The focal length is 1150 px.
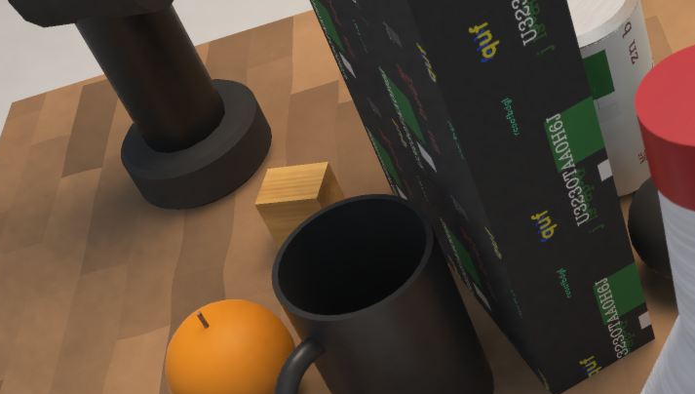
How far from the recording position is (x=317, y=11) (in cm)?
59.9

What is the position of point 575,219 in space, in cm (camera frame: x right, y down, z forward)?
(9.6, 1.0, 48.8)

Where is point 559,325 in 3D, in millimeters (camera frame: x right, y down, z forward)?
(95, 57, 519)

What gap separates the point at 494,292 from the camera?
1.782 ft

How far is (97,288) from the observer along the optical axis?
2.367 feet

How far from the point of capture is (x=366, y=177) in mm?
711

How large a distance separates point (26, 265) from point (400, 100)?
0.356m

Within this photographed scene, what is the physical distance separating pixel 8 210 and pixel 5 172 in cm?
4.9

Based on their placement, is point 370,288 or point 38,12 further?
point 38,12

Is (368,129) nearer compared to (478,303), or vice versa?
(478,303)

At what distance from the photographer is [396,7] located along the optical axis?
0.422 m

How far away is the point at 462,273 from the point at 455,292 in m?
0.085

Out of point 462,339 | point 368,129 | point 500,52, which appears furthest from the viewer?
point 368,129

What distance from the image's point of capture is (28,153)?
0.866m

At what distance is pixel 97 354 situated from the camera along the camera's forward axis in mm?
677

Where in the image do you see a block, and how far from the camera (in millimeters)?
(295,196), 653 millimeters

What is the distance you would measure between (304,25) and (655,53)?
27.4 cm

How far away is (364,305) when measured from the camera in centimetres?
57.5
